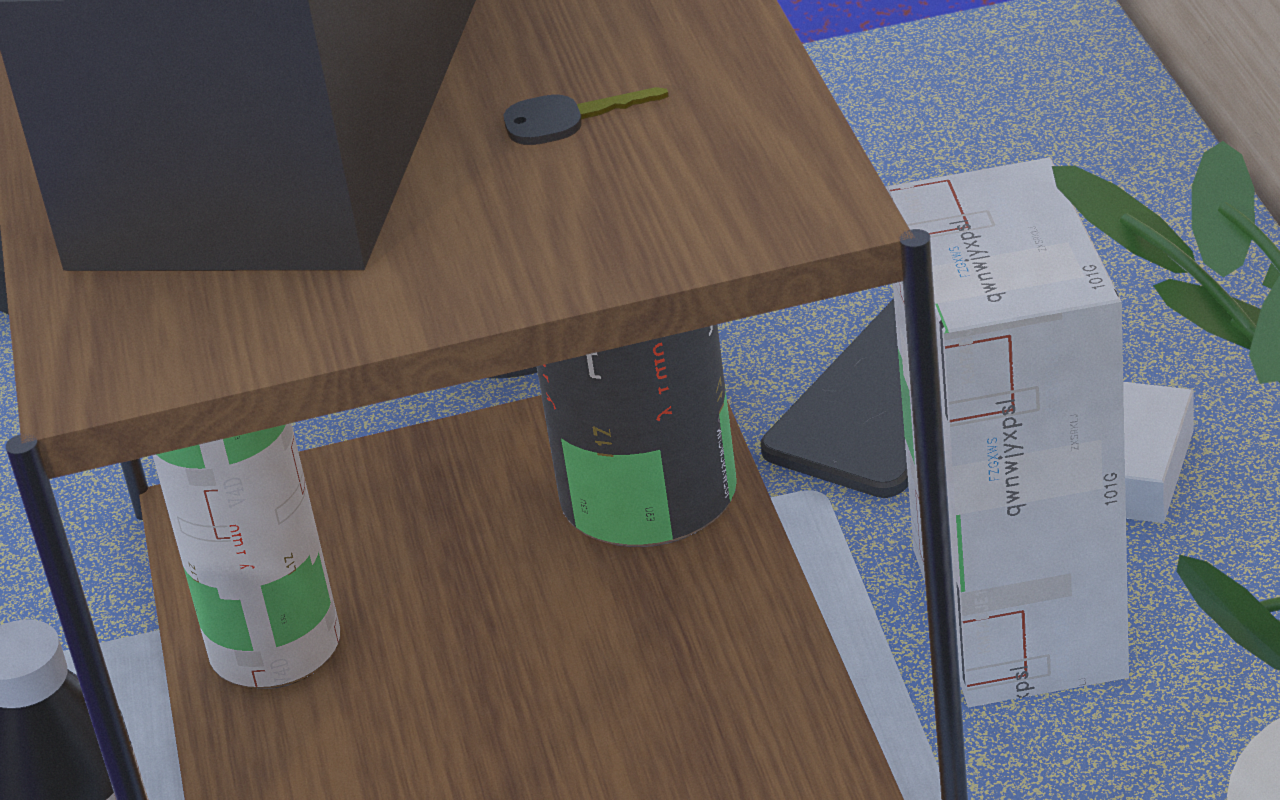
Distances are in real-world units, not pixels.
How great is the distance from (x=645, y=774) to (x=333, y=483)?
23.4 cm

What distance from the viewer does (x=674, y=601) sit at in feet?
3.756

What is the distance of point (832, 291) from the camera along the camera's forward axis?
82.0 centimetres

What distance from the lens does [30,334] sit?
0.829 m

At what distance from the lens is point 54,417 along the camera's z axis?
0.794m

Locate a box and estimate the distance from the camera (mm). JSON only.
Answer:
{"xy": [1024, 431], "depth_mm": 1021}

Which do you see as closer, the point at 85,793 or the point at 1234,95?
the point at 85,793

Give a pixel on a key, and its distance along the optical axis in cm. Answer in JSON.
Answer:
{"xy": [564, 114], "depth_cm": 88.6}

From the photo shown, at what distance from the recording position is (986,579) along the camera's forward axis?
1060 millimetres

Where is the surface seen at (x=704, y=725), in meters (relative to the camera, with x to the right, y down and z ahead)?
(0.024, 0.123, 1.086)

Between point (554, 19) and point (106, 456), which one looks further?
point (554, 19)

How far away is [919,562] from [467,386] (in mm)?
246

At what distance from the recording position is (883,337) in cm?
127.9

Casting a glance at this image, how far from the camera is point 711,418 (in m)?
1.150

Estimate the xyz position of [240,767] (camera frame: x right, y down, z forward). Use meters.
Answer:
(-0.152, 0.140, 1.097)

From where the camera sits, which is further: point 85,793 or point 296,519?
point 296,519

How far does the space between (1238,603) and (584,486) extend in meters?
0.393

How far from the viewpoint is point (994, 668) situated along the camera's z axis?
42.76 inches

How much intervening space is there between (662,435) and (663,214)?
304 millimetres
